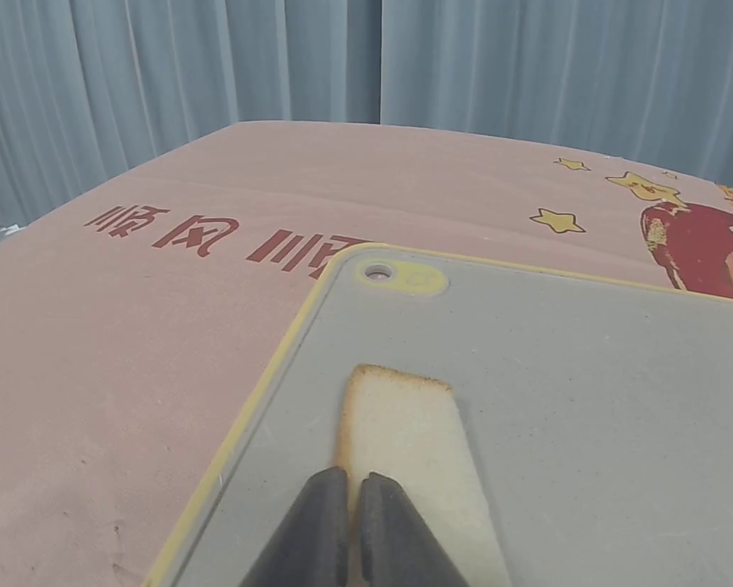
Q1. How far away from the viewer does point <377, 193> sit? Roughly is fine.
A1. Estimated at 0.26 m.

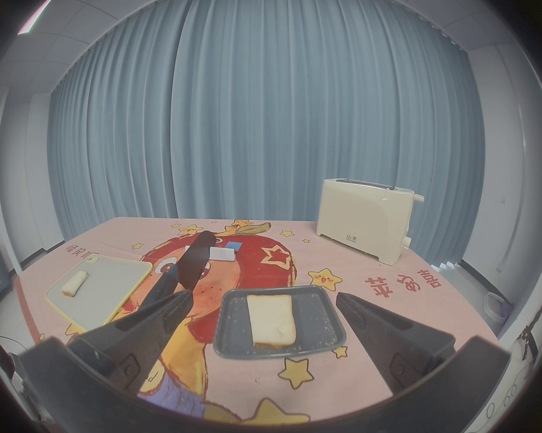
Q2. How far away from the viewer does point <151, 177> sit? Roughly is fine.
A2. Estimated at 0.97 m.

